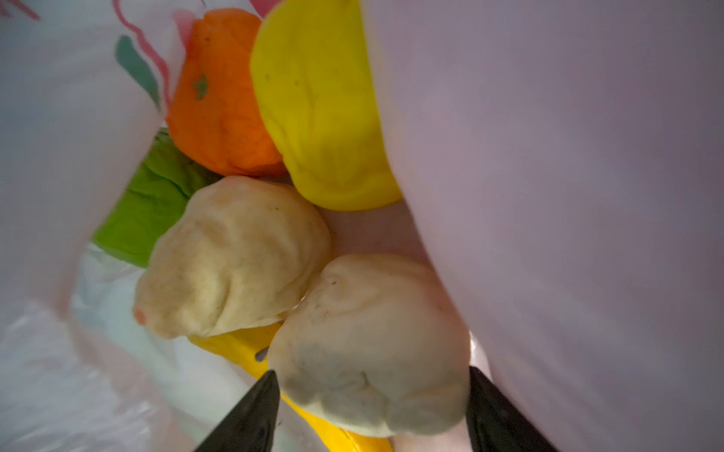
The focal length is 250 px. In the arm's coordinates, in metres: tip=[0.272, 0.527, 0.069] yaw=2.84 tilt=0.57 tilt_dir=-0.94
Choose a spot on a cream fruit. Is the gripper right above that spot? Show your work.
Cream fruit: pixel (372, 344)
Where the gripper would land: (364, 380)
Error right in the picture ~ 0.008 m
Error up in the picture ~ 0.019 m
Picture right, in the arm's axes = (cos(yaw), sin(yaw)) = (cos(2.84), sin(2.84)) = (-0.955, 0.297)
Picture up, in the arm's axes = (-sin(yaw), cos(yaw)) = (-0.297, -0.955)
Move = error right * picture right + error up * picture up = 0.008 * (-0.955, 0.297) + 0.019 * (-0.297, -0.955) = (-0.013, -0.016) m
Goal = tip + move = (0.272, 0.527) + (-0.013, -0.016) = (0.259, 0.511) m
Distance to move = sqrt((-0.013)**2 + (-0.016)**2) = 0.021 m
Lined up (within 0.02 m)? 0.021 >= 0.02, so no
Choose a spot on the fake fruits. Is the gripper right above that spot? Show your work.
Fake fruits: pixel (235, 254)
Where the gripper would land: (364, 380)
Error right in the picture ~ -0.047 m
Error up in the picture ~ 0.042 m
Picture right, in the arm's axes = (cos(yaw), sin(yaw)) = (cos(2.84), sin(2.84)) = (-0.955, 0.297)
Picture up, in the arm's axes = (-sin(yaw), cos(yaw)) = (-0.297, -0.955)
Move = error right * picture right + error up * picture up = -0.047 * (-0.955, 0.297) + 0.042 * (-0.297, -0.955) = (0.032, -0.054) m
Goal = tip + move = (0.272, 0.527) + (0.032, -0.054) = (0.304, 0.473) m
Distance to move = sqrt(0.032**2 + (-0.054)**2) = 0.063 m
Lined up (within 0.02 m)? 0.063 >= 0.02, so no
